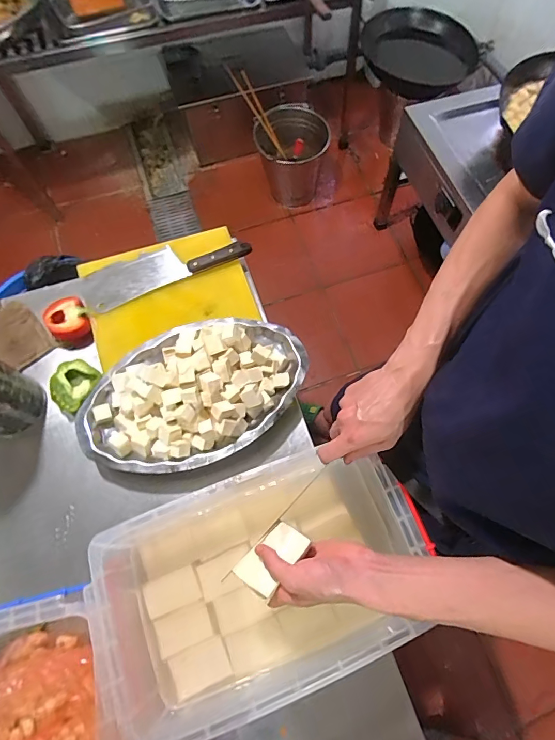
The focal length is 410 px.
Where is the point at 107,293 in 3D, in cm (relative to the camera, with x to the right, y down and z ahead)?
(-31.0, -14.4, 80.0)

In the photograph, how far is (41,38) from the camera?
4.508ft

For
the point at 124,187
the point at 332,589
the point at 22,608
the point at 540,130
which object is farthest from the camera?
the point at 124,187

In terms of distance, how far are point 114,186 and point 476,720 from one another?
7.945ft

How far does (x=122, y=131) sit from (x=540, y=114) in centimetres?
220.0

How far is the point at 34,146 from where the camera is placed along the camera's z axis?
1.906 m

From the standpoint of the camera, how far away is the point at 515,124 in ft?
3.798

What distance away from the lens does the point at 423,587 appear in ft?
1.229

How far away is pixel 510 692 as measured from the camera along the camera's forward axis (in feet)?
3.952

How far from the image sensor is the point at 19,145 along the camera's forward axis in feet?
6.074

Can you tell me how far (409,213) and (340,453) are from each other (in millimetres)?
1665

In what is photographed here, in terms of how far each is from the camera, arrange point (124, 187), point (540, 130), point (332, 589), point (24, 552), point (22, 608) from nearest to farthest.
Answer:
point (540, 130) → point (332, 589) → point (22, 608) → point (24, 552) → point (124, 187)

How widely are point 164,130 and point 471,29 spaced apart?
57.36 inches

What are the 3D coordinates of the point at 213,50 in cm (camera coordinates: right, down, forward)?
(-25.9, -137.5, 180.2)

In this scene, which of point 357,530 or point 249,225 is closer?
point 357,530

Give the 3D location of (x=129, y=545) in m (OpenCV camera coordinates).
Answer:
(-0.197, 0.240, 0.579)

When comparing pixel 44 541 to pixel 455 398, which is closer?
pixel 455 398

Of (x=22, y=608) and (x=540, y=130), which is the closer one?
(x=540, y=130)

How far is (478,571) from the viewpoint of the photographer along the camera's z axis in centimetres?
37.1

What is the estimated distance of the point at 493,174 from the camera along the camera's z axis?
1239mm

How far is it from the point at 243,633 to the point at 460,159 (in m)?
1.477

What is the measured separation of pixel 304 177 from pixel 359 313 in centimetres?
66.0

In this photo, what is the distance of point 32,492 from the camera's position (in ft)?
2.325
